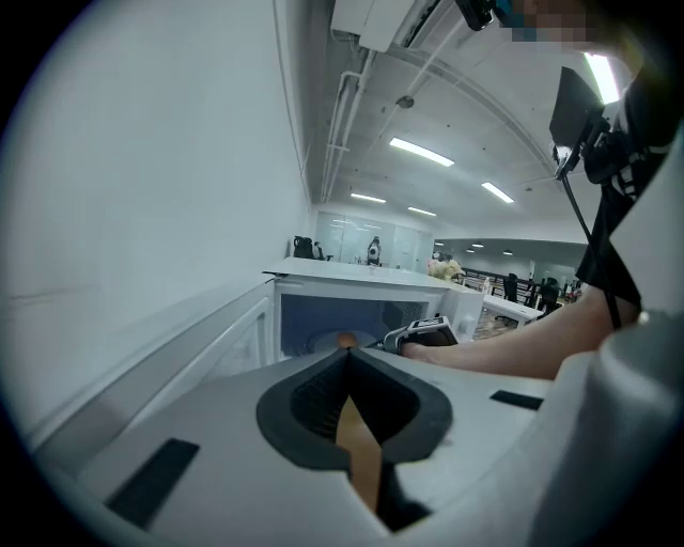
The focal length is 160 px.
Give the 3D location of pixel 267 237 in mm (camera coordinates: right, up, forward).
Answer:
(-621, 275, 1225)

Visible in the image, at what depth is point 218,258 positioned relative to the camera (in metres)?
0.57

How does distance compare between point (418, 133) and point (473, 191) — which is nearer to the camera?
point (418, 133)

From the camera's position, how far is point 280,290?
234mm

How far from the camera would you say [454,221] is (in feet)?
17.67

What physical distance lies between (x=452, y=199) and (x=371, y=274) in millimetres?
6161

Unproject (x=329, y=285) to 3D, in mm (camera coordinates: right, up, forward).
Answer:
(-23, -23, 251)

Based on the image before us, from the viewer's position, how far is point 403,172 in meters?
4.08

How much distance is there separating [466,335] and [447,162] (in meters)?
3.11

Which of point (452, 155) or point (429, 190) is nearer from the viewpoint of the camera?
point (452, 155)

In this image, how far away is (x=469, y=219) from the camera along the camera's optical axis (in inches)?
195.59

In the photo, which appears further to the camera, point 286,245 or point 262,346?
point 286,245

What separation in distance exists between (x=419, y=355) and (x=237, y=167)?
89.9 cm

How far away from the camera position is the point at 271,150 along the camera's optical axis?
2.943ft

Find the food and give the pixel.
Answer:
[345, 340]

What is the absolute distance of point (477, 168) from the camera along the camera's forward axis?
2845 mm

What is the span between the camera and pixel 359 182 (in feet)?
16.61

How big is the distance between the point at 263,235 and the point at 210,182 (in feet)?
2.32
